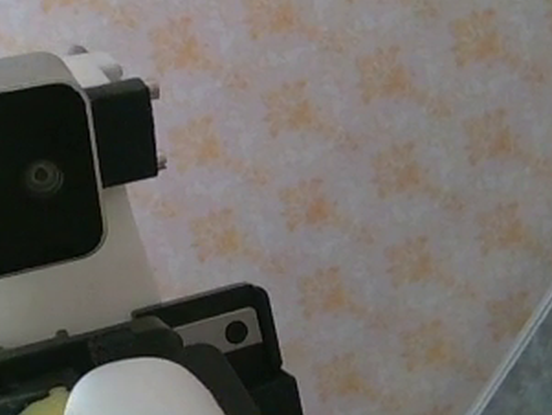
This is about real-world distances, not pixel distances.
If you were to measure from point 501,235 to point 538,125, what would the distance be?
4.47 inches

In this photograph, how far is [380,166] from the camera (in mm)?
724

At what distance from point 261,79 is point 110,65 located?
20.34 inches

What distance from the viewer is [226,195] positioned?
0.705 metres

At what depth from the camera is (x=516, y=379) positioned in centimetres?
67.5

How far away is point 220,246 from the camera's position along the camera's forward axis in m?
0.715

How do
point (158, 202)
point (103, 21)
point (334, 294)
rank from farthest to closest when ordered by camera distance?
point (334, 294) → point (158, 202) → point (103, 21)

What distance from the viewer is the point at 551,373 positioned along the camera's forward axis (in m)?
0.642

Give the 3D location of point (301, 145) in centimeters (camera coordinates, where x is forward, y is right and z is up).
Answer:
(70.7, 2.3, 6.0)

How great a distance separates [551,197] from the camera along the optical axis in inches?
29.80

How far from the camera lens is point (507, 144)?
0.738 meters

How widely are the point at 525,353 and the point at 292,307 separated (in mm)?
216

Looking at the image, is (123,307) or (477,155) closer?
(123,307)

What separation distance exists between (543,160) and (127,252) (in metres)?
0.651

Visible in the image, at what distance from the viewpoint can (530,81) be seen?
729 mm

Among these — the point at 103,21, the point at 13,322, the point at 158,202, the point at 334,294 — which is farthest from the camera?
the point at 334,294

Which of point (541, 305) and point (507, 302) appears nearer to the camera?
point (541, 305)

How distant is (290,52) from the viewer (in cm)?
68.5

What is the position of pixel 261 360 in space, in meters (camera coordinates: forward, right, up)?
(0.183, -0.004, -0.039)

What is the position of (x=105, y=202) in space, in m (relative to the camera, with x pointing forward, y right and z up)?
(0.161, -0.039, 0.001)

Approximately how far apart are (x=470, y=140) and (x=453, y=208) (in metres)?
0.069

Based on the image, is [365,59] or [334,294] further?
[334,294]

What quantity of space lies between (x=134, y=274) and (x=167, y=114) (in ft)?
1.704
